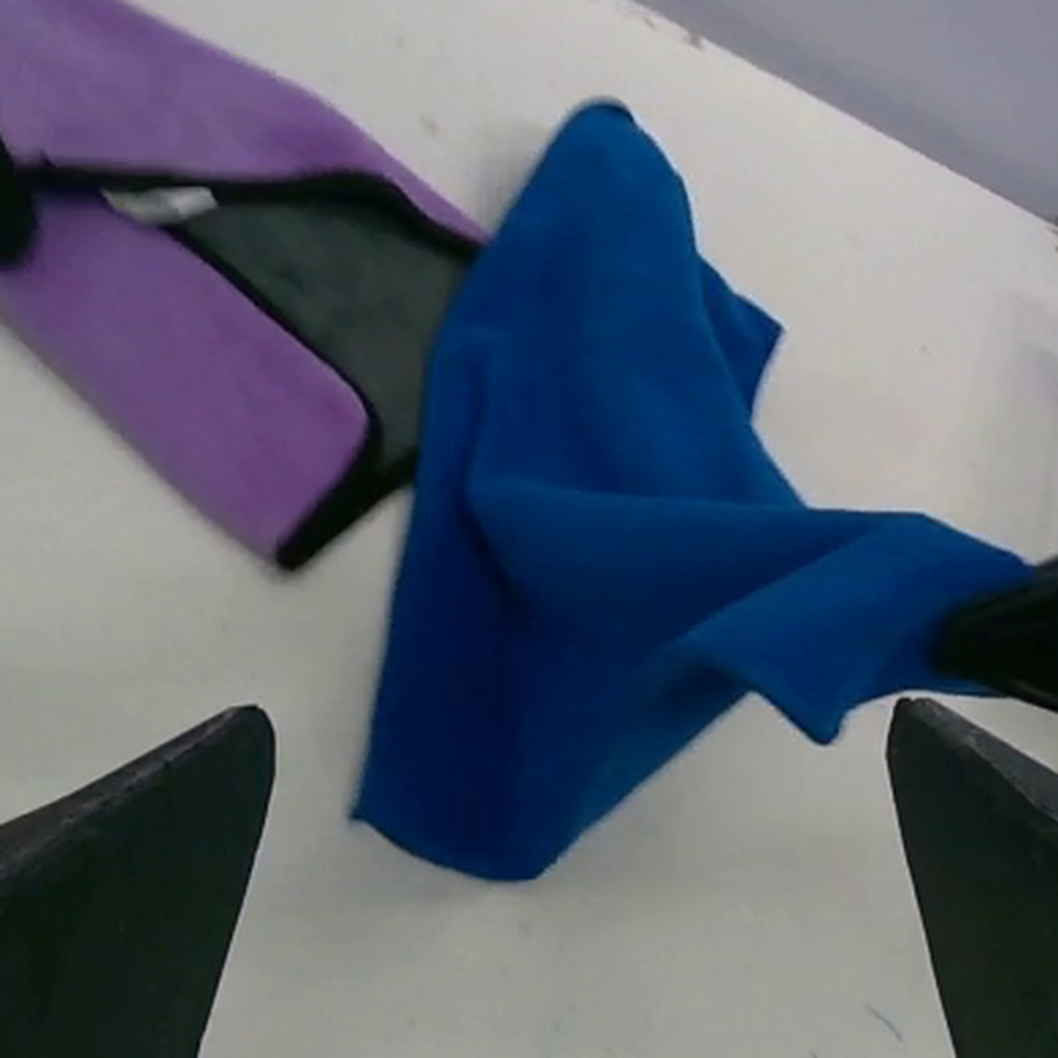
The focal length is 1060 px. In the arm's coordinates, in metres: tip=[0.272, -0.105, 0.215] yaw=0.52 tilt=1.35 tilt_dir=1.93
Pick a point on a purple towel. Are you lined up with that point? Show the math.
Purple towel: pixel (239, 304)
Going straight down, the gripper lands at: (171, 887)
Error right in the image ≈ -0.015 m (measured in the arm's xy plane; from this camera angle, the point appears right of the landing spot)
Error up in the image ≈ 0.199 m
Image right, in the arm's axes = (cos(yaw), sin(yaw)) = (cos(0.52), sin(0.52)) = (0.868, 0.497)
Image up, in the arm's axes = (-sin(yaw), cos(yaw)) = (-0.497, 0.868)
Move = error right * image right + error up * image up = -0.015 * (0.868, 0.497) + 0.199 * (-0.497, 0.868) = (-0.112, 0.165) m
Target = tip + move = (0.272, -0.105) + (-0.112, 0.165) = (0.160, 0.060) m
Length of the move = sqrt((-0.112)^2 + 0.165^2) = 0.199 m
Lined up (within 0.02 m)? 0.199 >= 0.02, so no
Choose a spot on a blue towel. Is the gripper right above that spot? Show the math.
Blue towel: pixel (618, 372)
Going straight down, the gripper lands at: (171, 887)
Error right in the image ≈ 0.136 m
Error up in the image ≈ 0.219 m
Image right, in the arm's axes = (cos(yaw), sin(yaw)) = (cos(0.52), sin(0.52)) = (0.868, 0.497)
Image up, in the arm's axes = (-sin(yaw), cos(yaw)) = (-0.497, 0.868)
Move = error right * image right + error up * image up = 0.136 * (0.868, 0.497) + 0.219 * (-0.497, 0.868) = (0.009, 0.258) m
Target = tip + move = (0.272, -0.105) + (0.009, 0.258) = (0.281, 0.153) m
Length of the move = sqrt(0.009^2 + 0.258^2) = 0.258 m
Lined up (within 0.02 m)? 0.258 >= 0.02, so no
